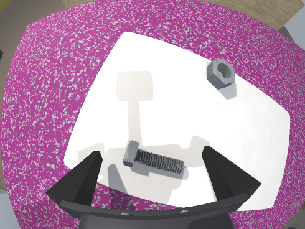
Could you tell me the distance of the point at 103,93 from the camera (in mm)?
158

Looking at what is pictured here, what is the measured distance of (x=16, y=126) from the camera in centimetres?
13.4

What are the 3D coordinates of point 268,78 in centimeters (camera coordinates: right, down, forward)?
(25.1, -7.7, 20.0)

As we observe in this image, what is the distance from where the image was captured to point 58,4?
3.768 feet

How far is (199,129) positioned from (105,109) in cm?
12.0

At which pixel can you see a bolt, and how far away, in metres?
(150, 159), 0.129 metres

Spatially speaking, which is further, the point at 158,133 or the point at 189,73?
the point at 189,73

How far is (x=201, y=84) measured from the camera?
0.174 metres

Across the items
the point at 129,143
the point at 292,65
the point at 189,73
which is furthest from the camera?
the point at 292,65

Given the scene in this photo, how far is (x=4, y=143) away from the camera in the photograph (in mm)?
123

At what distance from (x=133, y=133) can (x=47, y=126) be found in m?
0.124

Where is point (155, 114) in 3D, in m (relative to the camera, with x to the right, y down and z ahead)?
(0.004, 0.000, 0.159)

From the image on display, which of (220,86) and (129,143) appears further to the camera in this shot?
(220,86)

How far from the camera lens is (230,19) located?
22.5 centimetres

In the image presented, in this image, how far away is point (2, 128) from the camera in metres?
0.127

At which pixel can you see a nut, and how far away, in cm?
[225,71], 17.4 cm

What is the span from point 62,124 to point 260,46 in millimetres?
435

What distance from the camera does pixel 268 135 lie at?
0.172m

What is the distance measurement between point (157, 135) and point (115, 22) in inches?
7.81
